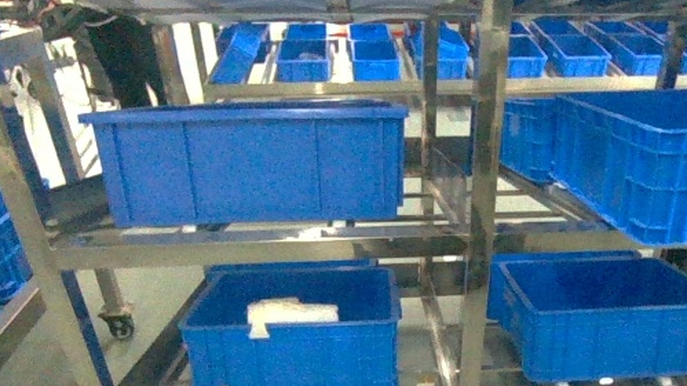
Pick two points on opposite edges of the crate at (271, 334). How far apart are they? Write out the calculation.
Real size ≈ 40.2 cm
Opposite edges: (184, 338), (396, 329)
Size in the image = sqrt((396 - 184)^2 + (338 - 329)^2) = 212 px
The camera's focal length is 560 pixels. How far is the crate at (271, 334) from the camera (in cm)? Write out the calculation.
Depth = focal length * real size / size in the image = 560 * 40.2 / 212 = 106.2 cm
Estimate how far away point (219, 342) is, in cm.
106.1
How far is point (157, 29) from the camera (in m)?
1.299
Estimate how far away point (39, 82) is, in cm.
130.6
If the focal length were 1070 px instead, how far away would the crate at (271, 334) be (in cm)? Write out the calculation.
Depth = focal length * real size / size in the image = 1070 * 40.2 / 212 = 202.9 cm
